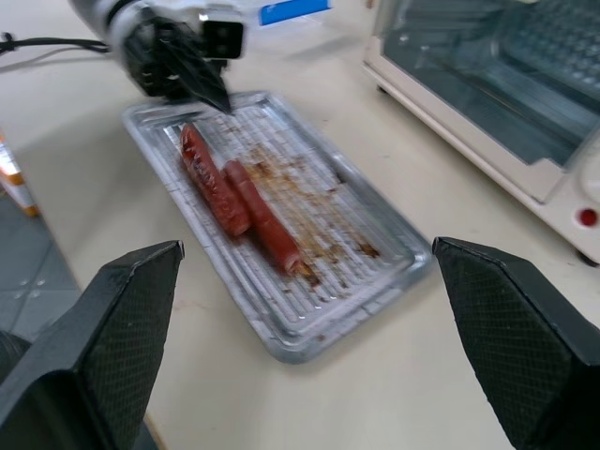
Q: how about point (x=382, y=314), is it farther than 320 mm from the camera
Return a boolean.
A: false
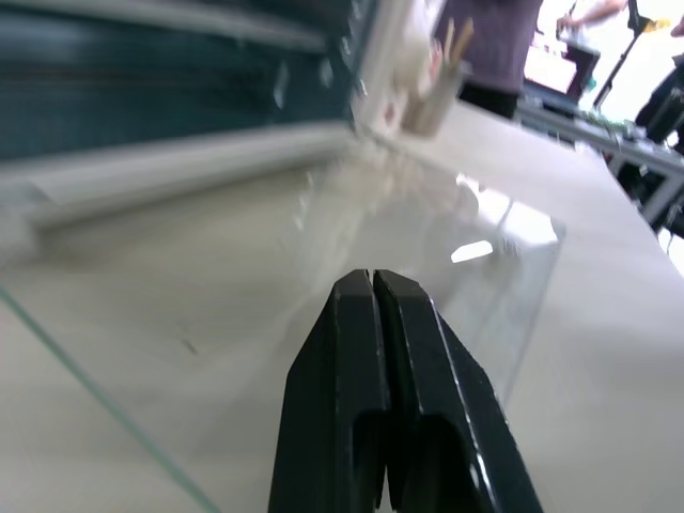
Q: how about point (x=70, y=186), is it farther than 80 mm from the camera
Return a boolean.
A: true
